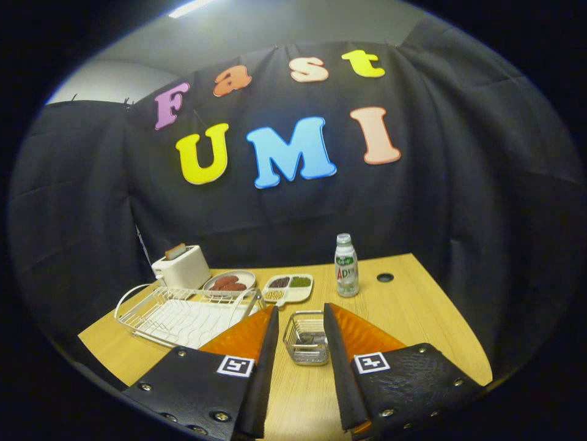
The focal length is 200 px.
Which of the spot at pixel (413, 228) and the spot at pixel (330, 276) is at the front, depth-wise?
The spot at pixel (330, 276)

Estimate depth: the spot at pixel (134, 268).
About 82.1 cm

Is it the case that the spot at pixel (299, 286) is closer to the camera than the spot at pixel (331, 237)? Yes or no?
Yes

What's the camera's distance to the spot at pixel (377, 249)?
About 80.2 cm

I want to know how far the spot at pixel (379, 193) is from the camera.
About 75.6 cm

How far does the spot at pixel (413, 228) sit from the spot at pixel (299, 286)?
About 56.4 cm

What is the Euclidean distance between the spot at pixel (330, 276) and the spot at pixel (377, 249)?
About 28.9 cm

